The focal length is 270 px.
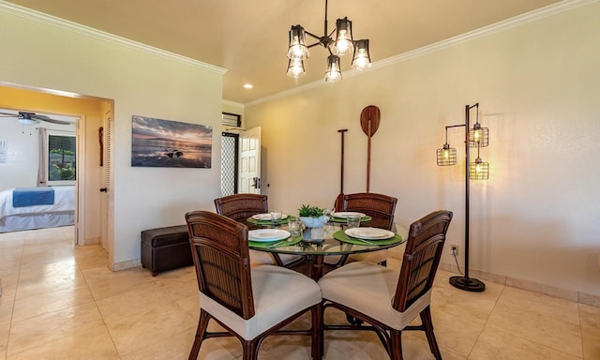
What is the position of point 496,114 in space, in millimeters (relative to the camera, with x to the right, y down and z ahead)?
(2020, -670, 2770)

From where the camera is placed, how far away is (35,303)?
90.7 inches

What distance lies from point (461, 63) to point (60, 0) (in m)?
3.93

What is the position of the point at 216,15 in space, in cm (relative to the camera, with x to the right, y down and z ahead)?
(-79, -155, 254)

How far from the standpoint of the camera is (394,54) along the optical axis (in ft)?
11.0

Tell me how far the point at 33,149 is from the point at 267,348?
27.1ft

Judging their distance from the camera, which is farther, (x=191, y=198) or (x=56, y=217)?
(x=56, y=217)

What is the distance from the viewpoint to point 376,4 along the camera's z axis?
7.67 feet

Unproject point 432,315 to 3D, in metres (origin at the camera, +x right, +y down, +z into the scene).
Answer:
(1.07, 1.09, 2.17)

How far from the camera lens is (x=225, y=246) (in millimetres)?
1227

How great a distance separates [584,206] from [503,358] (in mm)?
1648

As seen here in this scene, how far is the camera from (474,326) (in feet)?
6.59

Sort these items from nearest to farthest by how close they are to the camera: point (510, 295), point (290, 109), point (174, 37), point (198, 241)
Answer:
point (198, 241) → point (510, 295) → point (174, 37) → point (290, 109)

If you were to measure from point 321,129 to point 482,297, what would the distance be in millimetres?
2975

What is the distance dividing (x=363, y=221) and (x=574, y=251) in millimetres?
1961

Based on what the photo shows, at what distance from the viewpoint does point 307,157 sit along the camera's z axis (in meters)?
4.55

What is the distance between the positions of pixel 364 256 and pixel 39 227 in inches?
244

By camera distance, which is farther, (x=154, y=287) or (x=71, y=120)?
(x=71, y=120)

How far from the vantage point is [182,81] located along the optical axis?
352cm

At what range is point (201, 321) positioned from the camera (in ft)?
5.00

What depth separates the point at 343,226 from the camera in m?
2.03

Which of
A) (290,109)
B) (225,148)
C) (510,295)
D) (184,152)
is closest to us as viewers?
(510,295)

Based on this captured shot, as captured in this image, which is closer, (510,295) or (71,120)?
(510,295)
